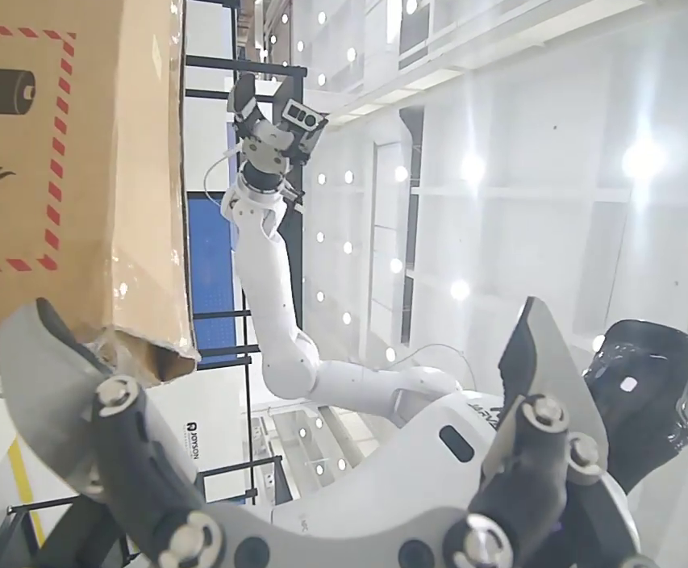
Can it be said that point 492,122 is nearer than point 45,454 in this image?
No

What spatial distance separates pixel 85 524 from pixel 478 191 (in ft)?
18.75

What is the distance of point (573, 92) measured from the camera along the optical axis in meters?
4.30

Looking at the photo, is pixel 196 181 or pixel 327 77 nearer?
pixel 196 181

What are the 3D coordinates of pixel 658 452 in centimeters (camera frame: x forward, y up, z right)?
(54.1, -24.3, 45.5)

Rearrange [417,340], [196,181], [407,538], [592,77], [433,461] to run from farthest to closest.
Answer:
[417,340] → [592,77] → [196,181] → [433,461] → [407,538]

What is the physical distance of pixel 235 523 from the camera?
62 mm

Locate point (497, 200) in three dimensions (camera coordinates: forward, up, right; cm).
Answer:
(509.4, 109.9, 201.7)

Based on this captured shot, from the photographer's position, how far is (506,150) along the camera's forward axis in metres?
4.97

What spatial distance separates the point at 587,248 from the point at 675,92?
5.474ft

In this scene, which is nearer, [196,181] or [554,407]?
[554,407]

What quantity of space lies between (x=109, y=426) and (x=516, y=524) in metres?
0.08

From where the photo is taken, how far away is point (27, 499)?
1530mm

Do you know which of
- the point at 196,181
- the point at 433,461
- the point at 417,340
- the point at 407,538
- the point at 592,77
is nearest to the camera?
the point at 407,538

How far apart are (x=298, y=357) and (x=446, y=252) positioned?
5421mm

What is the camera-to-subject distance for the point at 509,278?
4994mm

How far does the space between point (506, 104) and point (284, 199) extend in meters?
5.29

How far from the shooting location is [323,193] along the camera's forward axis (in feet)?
26.27

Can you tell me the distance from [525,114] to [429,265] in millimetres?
2409

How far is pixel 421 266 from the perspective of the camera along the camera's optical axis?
618.5 centimetres

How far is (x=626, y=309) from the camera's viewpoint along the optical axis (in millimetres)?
4014

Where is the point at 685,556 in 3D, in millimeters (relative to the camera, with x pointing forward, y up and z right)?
(3455, -2615, 3298)

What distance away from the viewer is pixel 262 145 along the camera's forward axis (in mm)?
538
